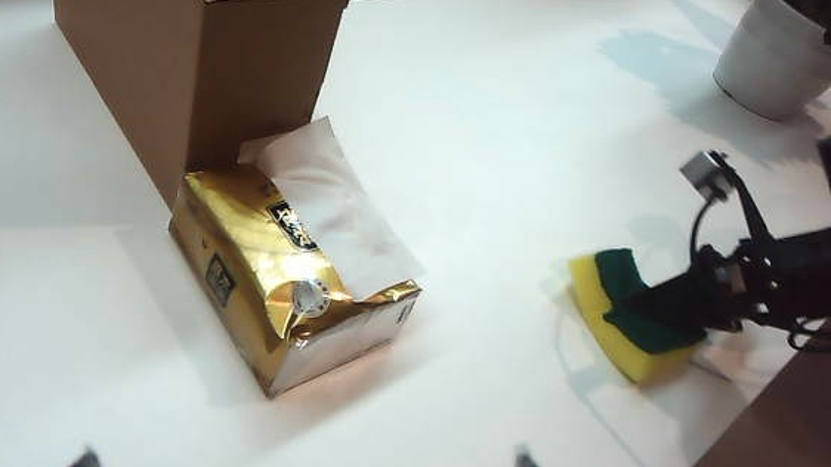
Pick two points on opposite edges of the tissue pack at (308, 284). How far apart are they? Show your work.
Physical span ≈ 13.8 cm
Edges: (241, 166), (351, 358)
Apparent span = √((351 − 241)² + (358 − 166)²) = 221 px
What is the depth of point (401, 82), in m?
0.665
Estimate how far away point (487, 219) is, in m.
0.562
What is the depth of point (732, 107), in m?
0.875
